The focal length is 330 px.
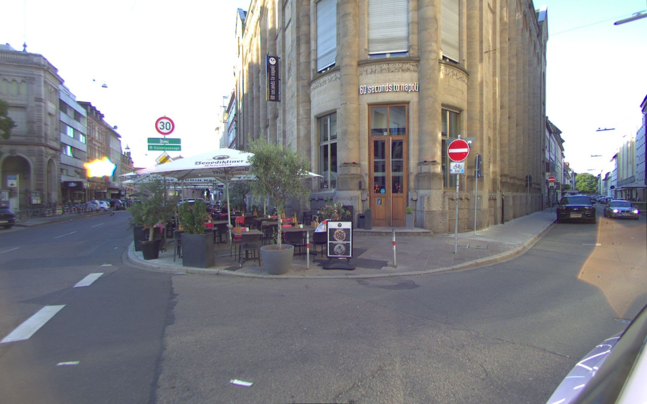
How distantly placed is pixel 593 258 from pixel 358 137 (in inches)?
346

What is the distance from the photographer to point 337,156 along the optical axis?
1494cm

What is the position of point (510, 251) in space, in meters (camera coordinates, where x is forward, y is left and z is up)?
(9.58, -5.46, -1.46)

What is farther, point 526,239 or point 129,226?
point 526,239

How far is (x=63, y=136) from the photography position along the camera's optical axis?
48.3 m

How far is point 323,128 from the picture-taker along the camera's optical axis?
55.5 ft

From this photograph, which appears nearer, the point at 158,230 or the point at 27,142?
the point at 158,230

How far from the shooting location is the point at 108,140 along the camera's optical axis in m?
70.7

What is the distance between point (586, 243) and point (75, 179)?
63.4 metres

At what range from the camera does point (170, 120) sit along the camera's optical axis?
1074 centimetres

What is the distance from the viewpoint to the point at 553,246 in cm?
1071

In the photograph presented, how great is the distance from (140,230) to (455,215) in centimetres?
1234

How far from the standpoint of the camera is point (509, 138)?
24.1 m

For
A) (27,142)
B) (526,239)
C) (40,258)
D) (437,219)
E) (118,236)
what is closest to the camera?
(40,258)

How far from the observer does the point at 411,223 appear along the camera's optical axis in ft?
42.8

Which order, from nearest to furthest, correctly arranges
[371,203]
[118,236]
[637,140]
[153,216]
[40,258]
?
1. [153,216]
2. [40,258]
3. [371,203]
4. [118,236]
5. [637,140]

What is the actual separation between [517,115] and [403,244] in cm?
1912

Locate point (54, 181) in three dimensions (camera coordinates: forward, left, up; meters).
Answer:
(45.53, 36.10, 2.15)

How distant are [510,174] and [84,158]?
64465 millimetres

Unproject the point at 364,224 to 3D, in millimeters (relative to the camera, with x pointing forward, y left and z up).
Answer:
(13687, -1852, -1046)

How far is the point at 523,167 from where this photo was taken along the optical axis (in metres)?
26.7

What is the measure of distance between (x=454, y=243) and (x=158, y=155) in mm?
9808
